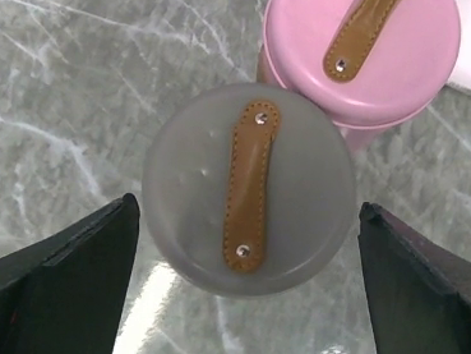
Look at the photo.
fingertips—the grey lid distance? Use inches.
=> 3.2 inches.
